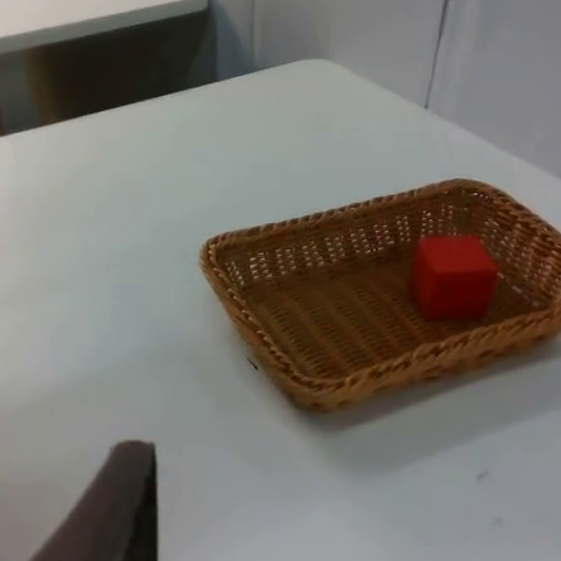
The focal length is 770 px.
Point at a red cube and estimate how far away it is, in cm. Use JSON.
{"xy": [455, 275], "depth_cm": 59.9}
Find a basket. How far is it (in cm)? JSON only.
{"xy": [312, 288], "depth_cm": 66.7}
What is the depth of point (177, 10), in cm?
130.7
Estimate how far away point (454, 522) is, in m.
0.499
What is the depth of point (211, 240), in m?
0.633
